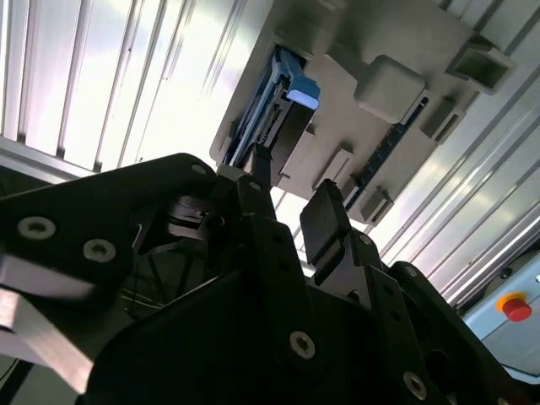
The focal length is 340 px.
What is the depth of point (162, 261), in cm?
144.5
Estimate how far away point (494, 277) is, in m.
0.45
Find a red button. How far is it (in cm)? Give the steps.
Position in the image: (516, 308)
Opposite edges: (508, 317), (525, 302)
Apparent size = sqrt((525 - 508)^2 + (317 - 302)^2) = 23 px
Actual size ≈ 2.7 cm
Depth = focal length * actual size / apparent size = 340 * 2.7 / 23 = 39.9 cm
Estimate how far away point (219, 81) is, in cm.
32.1
